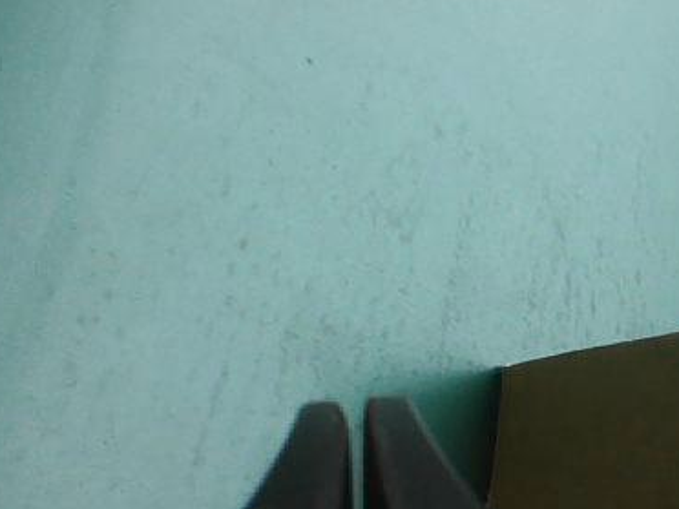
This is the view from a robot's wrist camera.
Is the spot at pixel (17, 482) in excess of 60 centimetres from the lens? no
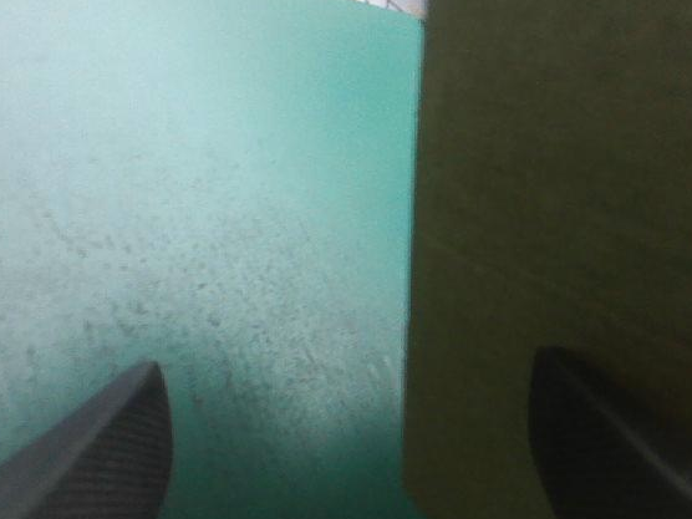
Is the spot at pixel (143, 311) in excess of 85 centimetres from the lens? no
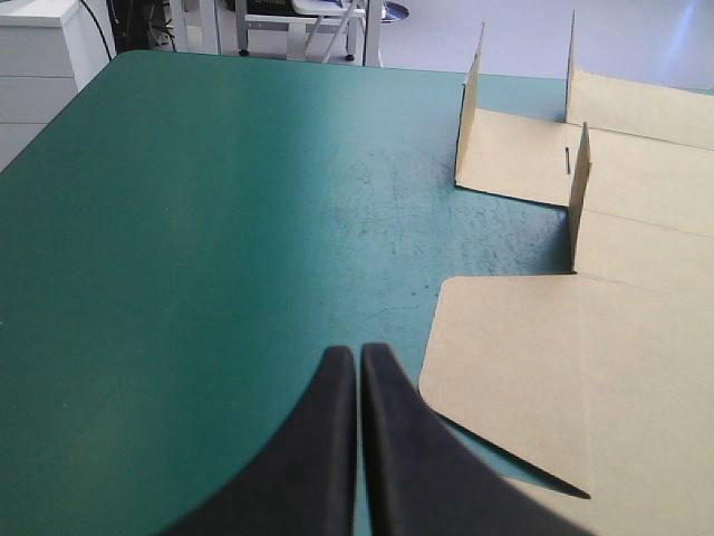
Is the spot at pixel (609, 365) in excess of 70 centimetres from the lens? no
